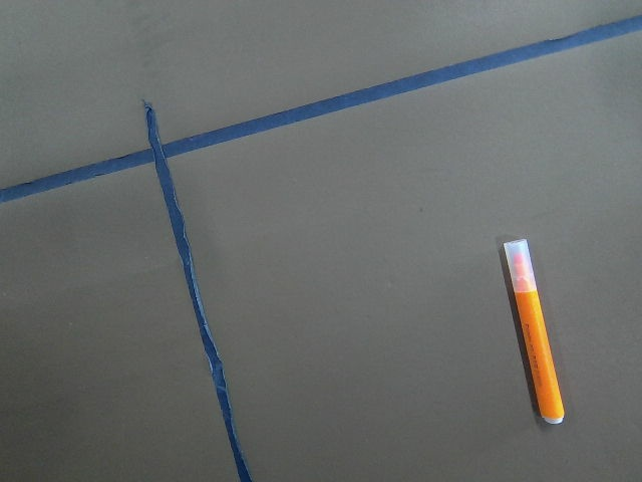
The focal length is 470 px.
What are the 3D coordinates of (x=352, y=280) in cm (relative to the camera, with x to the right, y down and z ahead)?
(2.3, 2.7, 34.1)

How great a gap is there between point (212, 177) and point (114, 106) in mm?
88

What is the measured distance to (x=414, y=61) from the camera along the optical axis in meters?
0.334

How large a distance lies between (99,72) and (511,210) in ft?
1.036

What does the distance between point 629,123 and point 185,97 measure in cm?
31.9

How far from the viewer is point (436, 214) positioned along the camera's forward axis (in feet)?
1.107

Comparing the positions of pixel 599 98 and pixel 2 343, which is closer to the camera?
pixel 599 98

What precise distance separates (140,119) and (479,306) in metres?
0.283

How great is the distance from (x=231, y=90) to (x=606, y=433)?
370 mm

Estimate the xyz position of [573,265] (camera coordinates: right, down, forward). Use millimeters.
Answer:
(181, 16, 335)

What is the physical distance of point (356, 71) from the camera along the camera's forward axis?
33.5cm

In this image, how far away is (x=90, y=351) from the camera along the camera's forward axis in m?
0.350

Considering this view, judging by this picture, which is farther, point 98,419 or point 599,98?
point 98,419

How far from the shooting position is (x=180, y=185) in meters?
0.343

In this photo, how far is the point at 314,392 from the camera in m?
0.346

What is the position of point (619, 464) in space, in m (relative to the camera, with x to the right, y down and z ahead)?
(0.218, 0.162, 0.339)

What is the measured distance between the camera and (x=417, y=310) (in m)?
0.341

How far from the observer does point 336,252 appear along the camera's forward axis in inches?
13.43

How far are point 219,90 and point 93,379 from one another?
23.4cm

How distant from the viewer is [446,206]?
337 millimetres
